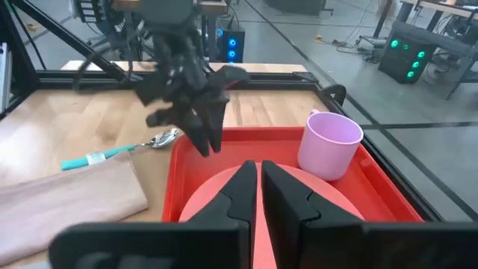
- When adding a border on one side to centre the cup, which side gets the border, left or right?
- Right
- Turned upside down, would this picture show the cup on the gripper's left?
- Yes
